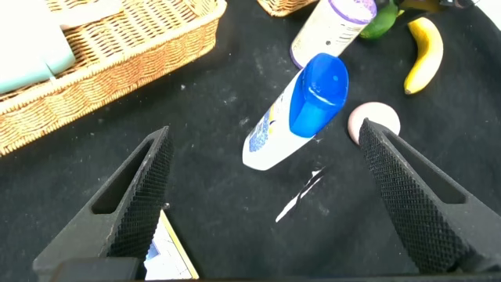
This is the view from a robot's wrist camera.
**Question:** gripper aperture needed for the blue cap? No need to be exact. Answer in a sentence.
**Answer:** The span of the blue cap from edge to edge is 4 cm.

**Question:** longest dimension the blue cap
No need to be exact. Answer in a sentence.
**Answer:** The true length of the blue cap, not its pixel size, is 6 cm.

